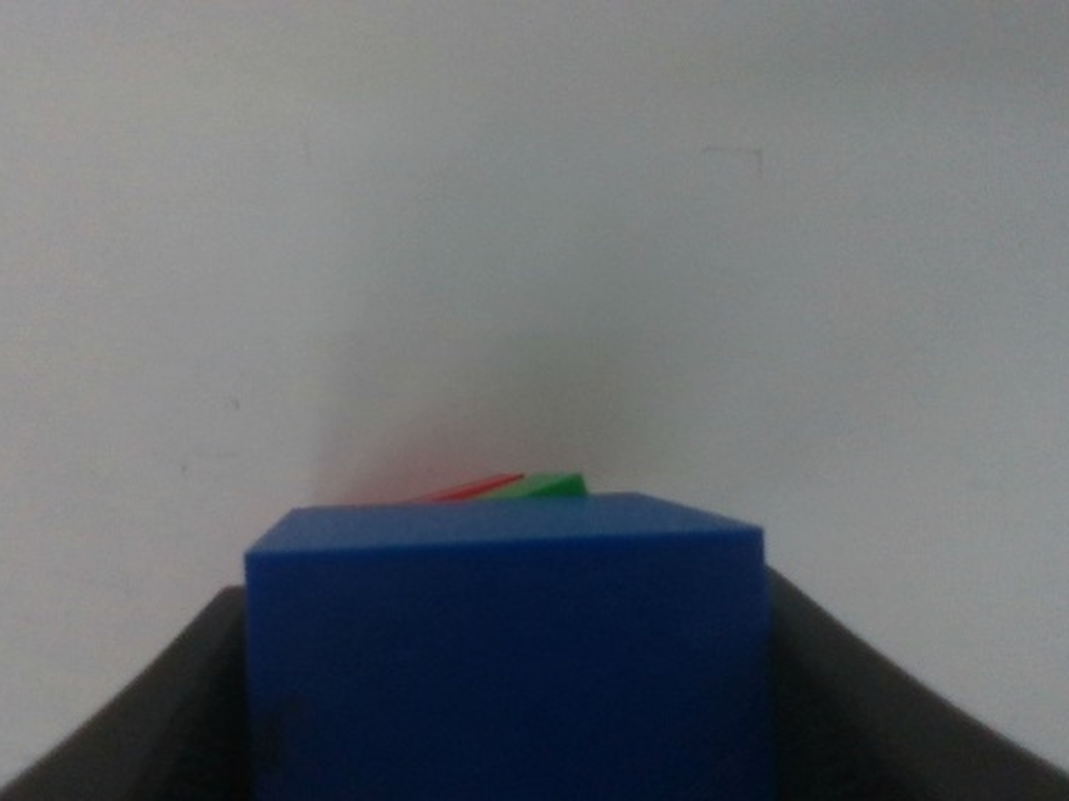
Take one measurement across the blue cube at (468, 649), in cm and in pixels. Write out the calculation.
Real size ≈ 5.2 cm
Edge pixels: (249, 653), (766, 645)
Size in pixels = √((766 − 249)² + (653 − 645)²) = 517 px
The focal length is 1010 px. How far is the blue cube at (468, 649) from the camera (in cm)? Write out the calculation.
Depth = focal length × real size / size in pixels = 1010 × 5.2 / 517 = 10.2 cm
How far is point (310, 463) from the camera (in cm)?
24.6
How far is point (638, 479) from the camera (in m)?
0.25
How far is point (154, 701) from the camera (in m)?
0.09
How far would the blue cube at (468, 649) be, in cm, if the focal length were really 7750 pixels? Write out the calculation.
Depth = focal length × real size / size in pixels = 7750 × 5.2 / 517 = 77.9 cm
